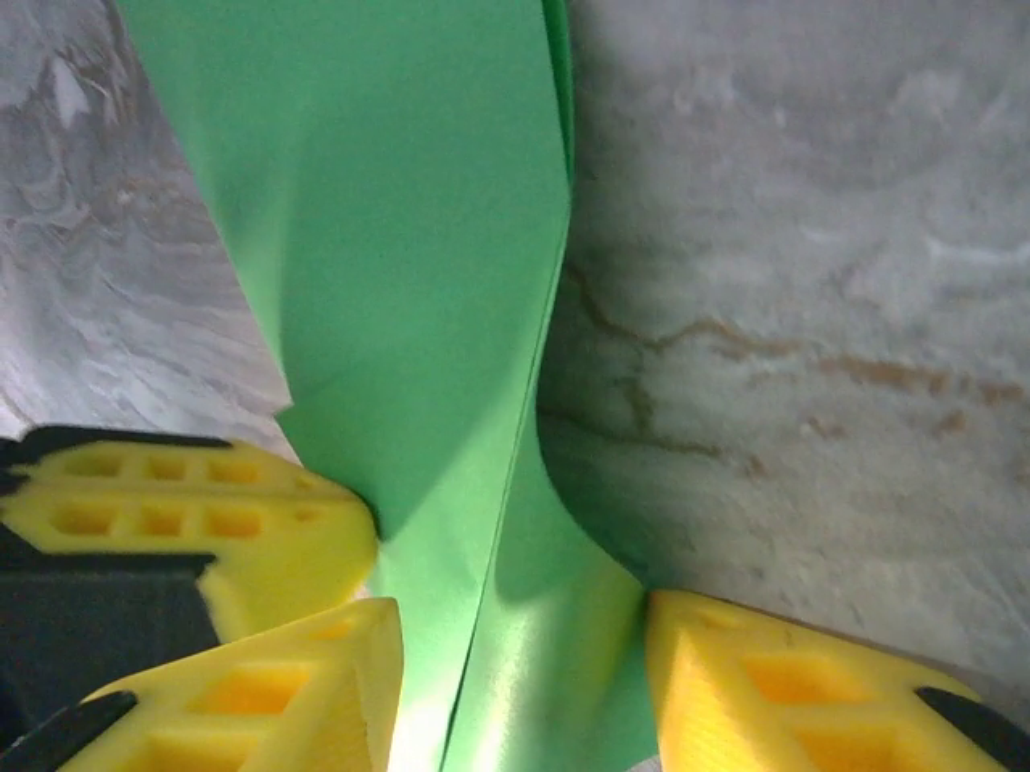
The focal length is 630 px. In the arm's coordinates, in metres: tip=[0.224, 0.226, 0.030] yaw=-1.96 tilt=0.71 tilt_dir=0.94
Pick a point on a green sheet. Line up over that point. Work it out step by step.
Green sheet: at (377, 145)
Going straight down, the gripper lands at: (552, 602)
Gap right in the picture: about -0.039 m
Gap up in the picture: about 0.071 m
Picture right, in the arm's axes = (cos(yaw), sin(yaw)) = (cos(-1.96), sin(-1.96)) = (-0.379, -0.925)
Picture up, in the arm's axes = (-sin(yaw), cos(yaw)) = (0.925, -0.379)
Move = gap right * picture right + gap up * picture up = -0.039 * (-0.379, -0.925) + 0.071 * (0.925, -0.379) = (0.080, 0.009) m
Target = tip + move = (0.224, 0.226) + (0.080, 0.009) = (0.304, 0.235) m
Length of the move = sqrt(0.080^2 + 0.009^2) = 0.081 m
Lined up already (within 0.02 m)? 0.081 >= 0.02, so no
